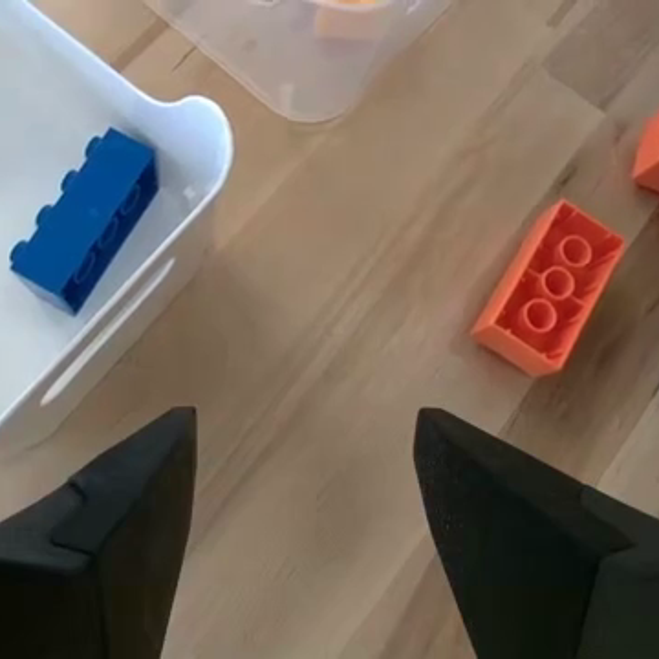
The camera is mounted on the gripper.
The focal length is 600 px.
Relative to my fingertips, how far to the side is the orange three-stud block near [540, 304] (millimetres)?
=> 98 mm to the right to line up with the orange three-stud block near [540, 304].
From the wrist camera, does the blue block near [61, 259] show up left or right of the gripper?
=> Confirmed: left.
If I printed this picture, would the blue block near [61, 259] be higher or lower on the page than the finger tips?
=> The blue block near [61, 259] is higher in the picture.
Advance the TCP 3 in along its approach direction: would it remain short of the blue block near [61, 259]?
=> Yes.
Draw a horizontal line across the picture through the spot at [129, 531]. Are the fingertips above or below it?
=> The fingertips appear above the spot at [129, 531] in the picture.
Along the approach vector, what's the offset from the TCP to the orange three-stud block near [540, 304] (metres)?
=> Close to 0.124 m.
